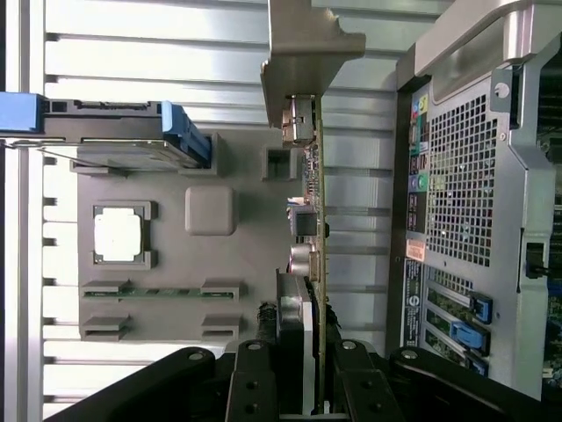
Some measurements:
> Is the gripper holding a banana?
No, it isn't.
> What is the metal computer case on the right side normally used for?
It is normally used to house and protect a computer's internal parts.
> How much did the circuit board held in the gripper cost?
The photo can't show what the circuit board cost.
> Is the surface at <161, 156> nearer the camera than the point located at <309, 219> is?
no
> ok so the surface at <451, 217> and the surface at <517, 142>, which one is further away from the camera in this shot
The surface at <451, 217> is more distant.
